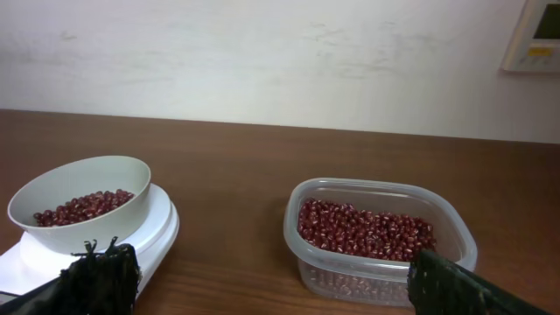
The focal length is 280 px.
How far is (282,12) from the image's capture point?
52.5 centimetres

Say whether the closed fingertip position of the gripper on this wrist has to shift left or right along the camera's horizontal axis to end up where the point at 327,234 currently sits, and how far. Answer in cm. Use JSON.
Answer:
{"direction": "right", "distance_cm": 4.9}

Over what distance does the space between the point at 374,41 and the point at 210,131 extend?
1.210 ft

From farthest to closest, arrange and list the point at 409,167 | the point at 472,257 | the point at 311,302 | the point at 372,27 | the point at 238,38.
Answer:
the point at 238,38 → the point at 372,27 → the point at 409,167 → the point at 311,302 → the point at 472,257

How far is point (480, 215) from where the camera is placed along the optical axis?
14.88 inches

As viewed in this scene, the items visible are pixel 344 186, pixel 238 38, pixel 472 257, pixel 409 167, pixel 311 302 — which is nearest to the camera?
pixel 472 257

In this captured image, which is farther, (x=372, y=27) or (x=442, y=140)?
(x=442, y=140)

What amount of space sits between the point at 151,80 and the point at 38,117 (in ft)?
0.980

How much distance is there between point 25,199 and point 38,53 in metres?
0.536

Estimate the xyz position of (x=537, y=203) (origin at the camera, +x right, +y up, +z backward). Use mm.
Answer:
(374, -66, -404)

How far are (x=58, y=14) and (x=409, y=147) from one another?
76.3 centimetres

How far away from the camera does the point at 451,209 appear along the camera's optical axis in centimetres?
27.3

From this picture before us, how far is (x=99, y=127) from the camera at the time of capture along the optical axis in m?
0.617

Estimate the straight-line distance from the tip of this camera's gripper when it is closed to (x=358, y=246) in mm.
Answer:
199

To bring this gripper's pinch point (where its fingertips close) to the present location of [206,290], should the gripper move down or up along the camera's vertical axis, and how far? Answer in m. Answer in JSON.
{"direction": "down", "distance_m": 0.096}

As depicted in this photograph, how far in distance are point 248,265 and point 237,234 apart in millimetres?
48

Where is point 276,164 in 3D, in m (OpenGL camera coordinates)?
(-0.001, -0.012, -0.491)

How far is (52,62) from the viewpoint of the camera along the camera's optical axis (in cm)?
63.4

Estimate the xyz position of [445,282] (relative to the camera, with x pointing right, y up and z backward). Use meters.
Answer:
(0.046, -0.034, -0.076)

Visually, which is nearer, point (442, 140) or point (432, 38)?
point (432, 38)

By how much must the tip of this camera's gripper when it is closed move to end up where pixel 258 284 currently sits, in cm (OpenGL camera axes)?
(-1.9, -9.3, -18.9)

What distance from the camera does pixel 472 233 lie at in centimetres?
35.0

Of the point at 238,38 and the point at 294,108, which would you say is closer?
the point at 238,38

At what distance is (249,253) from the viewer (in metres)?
0.319

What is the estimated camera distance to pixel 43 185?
29.3 centimetres

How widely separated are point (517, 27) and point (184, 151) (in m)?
0.619

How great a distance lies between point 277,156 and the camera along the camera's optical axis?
516 mm
